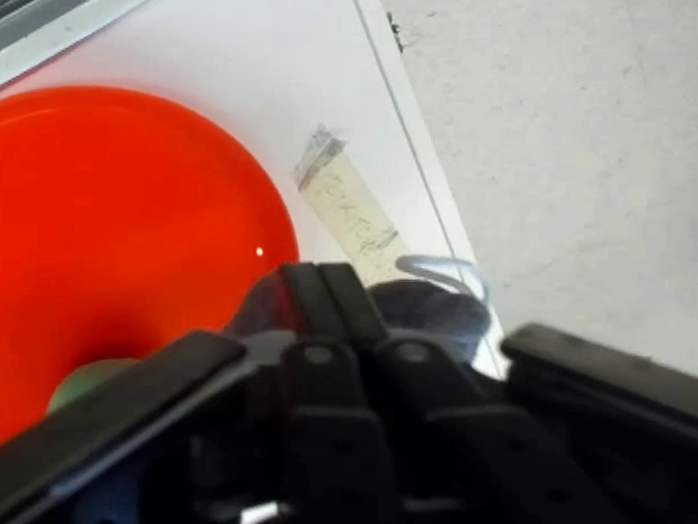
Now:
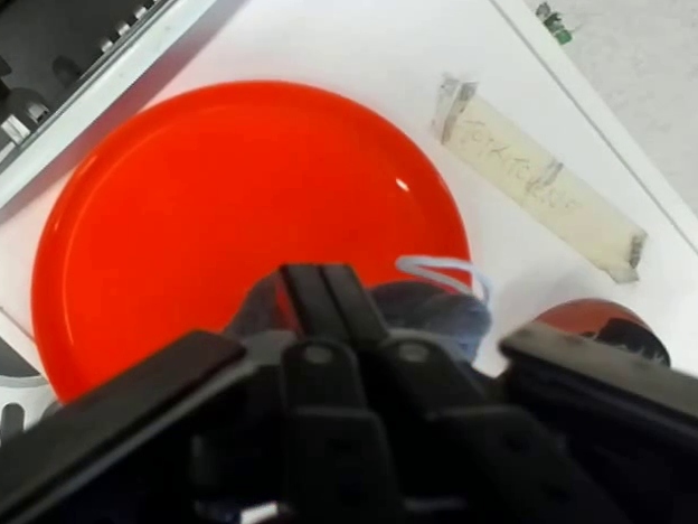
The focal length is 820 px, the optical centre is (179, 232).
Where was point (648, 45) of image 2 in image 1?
[463, 76]
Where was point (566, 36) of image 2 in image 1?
[400, 49]
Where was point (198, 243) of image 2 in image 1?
[40, 235]
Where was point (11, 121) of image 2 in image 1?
out of view
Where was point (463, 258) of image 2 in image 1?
hidden
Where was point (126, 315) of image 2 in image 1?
out of view
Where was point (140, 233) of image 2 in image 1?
out of view
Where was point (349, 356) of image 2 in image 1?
on the gripper
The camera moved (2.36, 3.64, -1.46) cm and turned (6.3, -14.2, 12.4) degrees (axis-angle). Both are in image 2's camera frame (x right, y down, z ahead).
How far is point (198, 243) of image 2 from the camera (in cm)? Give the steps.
In image 1: (40, 235)
Lens distortion: small
With the camera's turn undone = (40, 235) rotated by (-6.3, 14.2, -12.4) degrees = (257, 333)
Disparity in y = 333 − 243 = 90 px
Pixels from centre = 333 − 232 = 101 px
Depth = (focal length × move down − pixels from centre × move ahead) / disparity = (820 × 3.64 − 101 × (-1.46)) / 90 = (2984.8 − (-147.46)) / 90 = 3132.26 / 90 = 34.8 cm
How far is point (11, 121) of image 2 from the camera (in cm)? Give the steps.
In image 1: out of view, so can't triangulate
Depth by eye ≈ 49.8 cm
